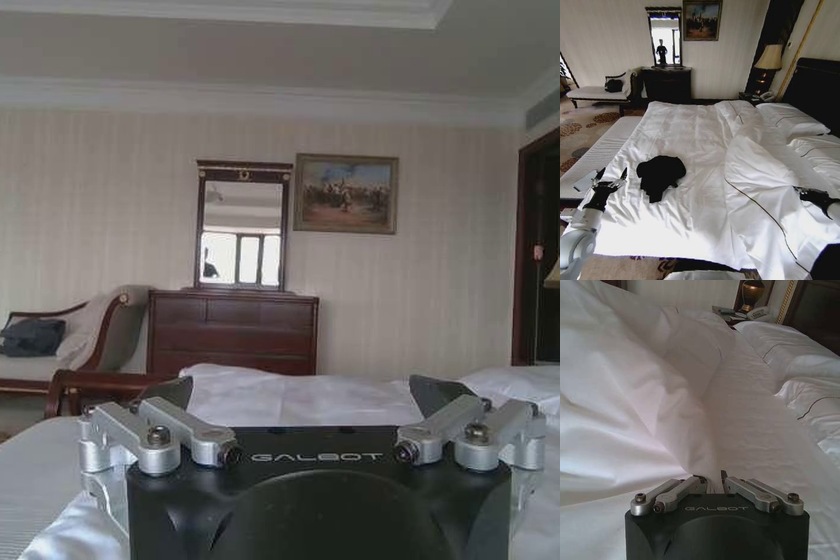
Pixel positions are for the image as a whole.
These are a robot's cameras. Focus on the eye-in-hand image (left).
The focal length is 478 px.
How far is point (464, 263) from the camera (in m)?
3.728
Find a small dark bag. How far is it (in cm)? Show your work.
Pixel: (29, 337)
Edges: (28, 318), (28, 356)
Span in the image = 356 - 318 = 38 px
Real span ≈ 25.9 cm
Distance from the camera = focal length * real span / span in the image = 478 * 25.9 / 38 = 325.8 cm
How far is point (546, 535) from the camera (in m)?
0.641
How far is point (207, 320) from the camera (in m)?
3.226
